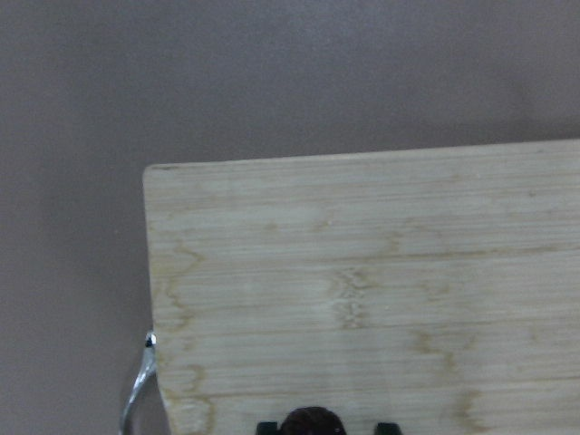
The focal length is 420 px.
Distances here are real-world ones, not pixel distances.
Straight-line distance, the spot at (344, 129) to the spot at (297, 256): 56 mm.
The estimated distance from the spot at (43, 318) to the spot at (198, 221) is 82 mm.
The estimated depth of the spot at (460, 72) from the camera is 167 mm.
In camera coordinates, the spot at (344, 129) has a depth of 168 mm.
